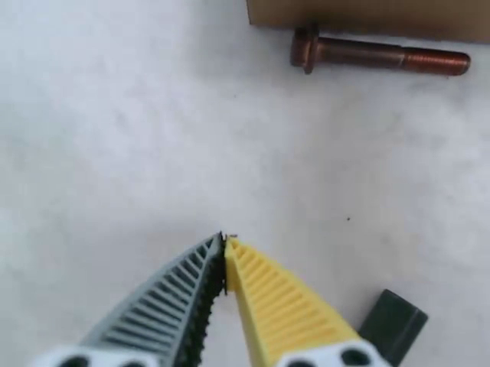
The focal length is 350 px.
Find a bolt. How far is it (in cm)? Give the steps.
Location: (379, 56)
Endpoints: (291, 50), (460, 52)
Apparent size = sqrt((460 - 291)^2 + (52 - 50)^2) = 169 px
True size: about 6.9 cm
Depth = focal length * true size / apparent size = 350 * 6.9 / 169 = 14.3 cm
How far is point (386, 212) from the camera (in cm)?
14.5
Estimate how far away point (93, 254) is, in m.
0.147
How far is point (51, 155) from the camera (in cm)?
15.0
